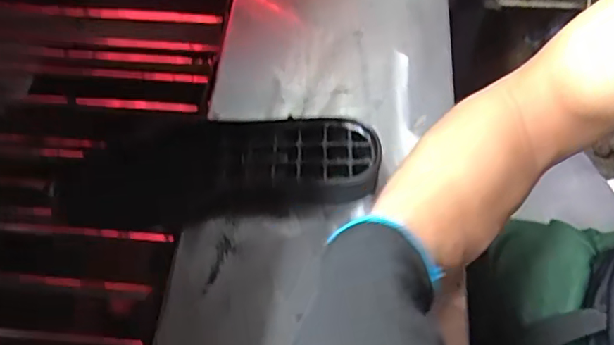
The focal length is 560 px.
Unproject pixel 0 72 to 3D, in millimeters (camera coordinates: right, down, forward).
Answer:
(-508, -165, 929)

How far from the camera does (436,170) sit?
1.108 ft

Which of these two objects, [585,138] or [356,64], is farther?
[356,64]

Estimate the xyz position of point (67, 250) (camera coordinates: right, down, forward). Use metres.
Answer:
(-0.267, 0.087, 0.627)

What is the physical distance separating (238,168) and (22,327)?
357mm

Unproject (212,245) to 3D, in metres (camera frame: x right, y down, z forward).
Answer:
(-0.076, 0.059, 0.452)

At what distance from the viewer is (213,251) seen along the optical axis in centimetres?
44.8

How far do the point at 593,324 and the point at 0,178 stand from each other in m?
0.569

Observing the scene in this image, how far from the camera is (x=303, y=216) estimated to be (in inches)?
18.45

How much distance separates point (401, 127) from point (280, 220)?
5.62 inches

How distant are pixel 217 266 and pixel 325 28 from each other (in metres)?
0.286

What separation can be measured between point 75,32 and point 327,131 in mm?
533

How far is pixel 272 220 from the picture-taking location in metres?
0.464

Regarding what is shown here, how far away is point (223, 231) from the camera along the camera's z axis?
46.1 cm

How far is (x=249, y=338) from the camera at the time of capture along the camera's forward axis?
42.0 cm

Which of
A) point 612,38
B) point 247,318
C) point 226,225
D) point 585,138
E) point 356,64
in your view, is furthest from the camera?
point 356,64

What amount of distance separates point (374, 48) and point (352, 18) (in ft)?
0.163

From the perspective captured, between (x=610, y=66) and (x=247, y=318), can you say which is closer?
(x=610, y=66)

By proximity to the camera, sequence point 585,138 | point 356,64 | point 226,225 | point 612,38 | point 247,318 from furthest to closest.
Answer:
1. point 356,64
2. point 226,225
3. point 247,318
4. point 585,138
5. point 612,38

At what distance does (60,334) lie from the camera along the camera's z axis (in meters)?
0.634

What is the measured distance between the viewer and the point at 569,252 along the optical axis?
1.706 feet

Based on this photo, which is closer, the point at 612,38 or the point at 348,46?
the point at 612,38

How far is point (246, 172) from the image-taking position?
470 millimetres
